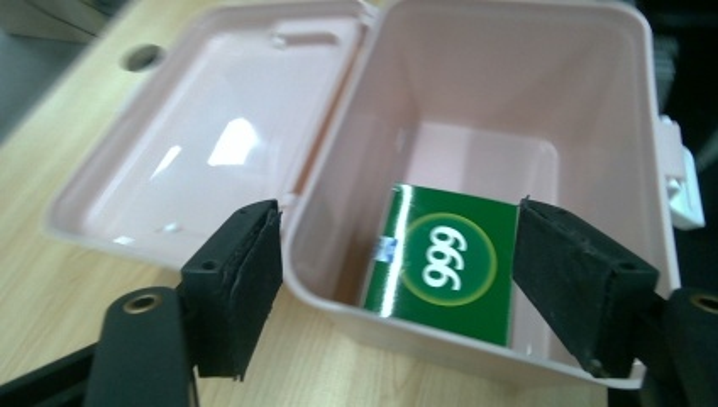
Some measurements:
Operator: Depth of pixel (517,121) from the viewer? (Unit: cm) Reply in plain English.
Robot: I'd say 31.7 centimeters.
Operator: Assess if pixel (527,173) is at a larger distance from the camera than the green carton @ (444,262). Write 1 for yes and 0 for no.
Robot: 1
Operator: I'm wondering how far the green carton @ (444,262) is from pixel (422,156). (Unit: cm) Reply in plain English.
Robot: 12.9 centimeters
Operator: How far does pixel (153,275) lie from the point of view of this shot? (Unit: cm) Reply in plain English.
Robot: Looks like 30.6 centimeters.
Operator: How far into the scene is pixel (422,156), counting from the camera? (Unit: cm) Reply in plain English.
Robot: Somewhere near 32.9 centimeters.
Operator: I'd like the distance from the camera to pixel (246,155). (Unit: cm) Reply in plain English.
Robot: Looks like 23.9 centimeters.
